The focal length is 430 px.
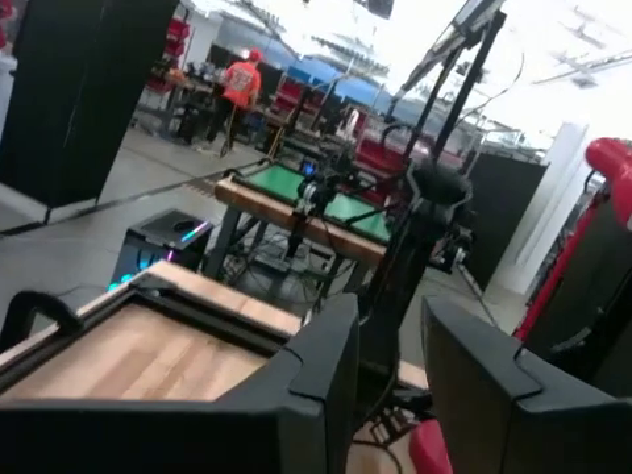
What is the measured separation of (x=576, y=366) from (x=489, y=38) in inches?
54.72

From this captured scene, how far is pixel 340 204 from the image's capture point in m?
2.209

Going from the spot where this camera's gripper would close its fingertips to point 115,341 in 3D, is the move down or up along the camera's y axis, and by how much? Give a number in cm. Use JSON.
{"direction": "down", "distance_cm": 12.8}

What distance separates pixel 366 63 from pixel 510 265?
3.076 m

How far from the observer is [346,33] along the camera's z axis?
532.1cm

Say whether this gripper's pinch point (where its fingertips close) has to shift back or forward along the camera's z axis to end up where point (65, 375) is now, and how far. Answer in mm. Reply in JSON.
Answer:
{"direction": "forward", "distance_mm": 427}

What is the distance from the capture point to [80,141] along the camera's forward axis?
295.1 centimetres

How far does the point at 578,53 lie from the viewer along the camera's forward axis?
455.2 centimetres

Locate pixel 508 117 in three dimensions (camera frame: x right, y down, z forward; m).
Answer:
(2.346, -1.451, 4.986)

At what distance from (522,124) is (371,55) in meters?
2.022

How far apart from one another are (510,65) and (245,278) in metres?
4.047

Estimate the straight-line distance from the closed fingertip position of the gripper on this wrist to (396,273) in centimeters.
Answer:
39.0

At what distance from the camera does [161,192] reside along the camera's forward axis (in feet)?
13.979

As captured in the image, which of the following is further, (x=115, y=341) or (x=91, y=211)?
(x=91, y=211)

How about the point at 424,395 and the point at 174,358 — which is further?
the point at 424,395

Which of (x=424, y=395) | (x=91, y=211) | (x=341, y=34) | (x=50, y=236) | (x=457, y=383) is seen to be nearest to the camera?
(x=457, y=383)

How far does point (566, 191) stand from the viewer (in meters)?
4.700

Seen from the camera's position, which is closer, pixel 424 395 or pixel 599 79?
pixel 424 395

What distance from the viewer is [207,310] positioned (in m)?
0.771

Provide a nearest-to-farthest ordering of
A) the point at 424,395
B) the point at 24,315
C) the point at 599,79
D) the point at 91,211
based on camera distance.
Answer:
the point at 24,315 < the point at 424,395 < the point at 91,211 < the point at 599,79

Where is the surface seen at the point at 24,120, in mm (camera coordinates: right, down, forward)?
(-1825, -733, 2849)

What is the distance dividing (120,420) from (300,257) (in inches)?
133.99

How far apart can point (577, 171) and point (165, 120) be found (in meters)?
5.183

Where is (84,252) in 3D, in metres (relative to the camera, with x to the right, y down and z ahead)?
(-1.384, 0.092, 2.695)

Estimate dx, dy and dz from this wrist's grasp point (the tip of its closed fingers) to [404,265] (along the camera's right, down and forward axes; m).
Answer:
(0.083, 0.013, 0.380)

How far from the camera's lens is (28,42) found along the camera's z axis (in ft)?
8.876

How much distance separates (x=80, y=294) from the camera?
2285mm
